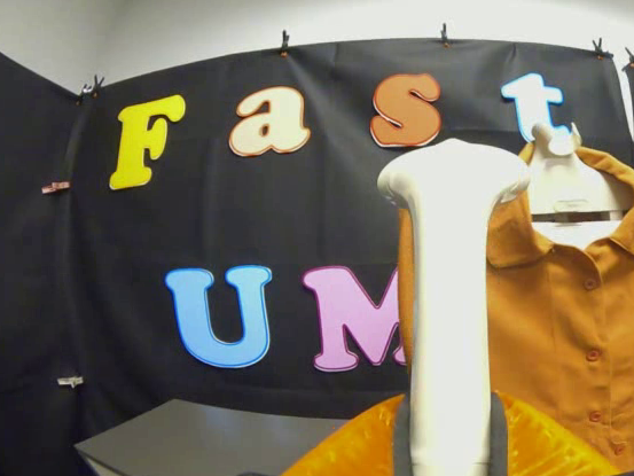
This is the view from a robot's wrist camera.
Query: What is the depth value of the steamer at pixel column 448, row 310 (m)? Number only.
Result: 0.120
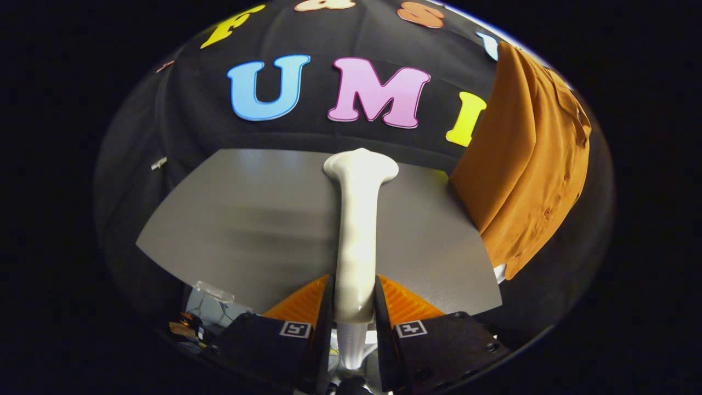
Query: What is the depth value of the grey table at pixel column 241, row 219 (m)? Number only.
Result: 0.190
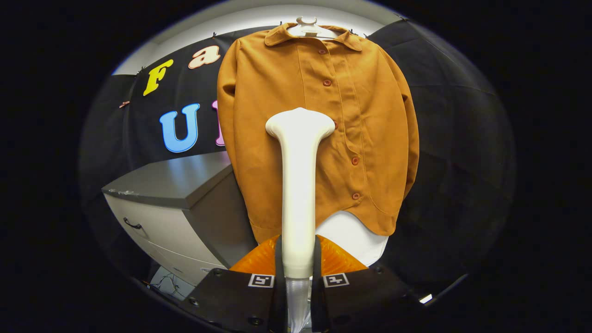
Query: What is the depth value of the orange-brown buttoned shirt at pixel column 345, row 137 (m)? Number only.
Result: 0.261
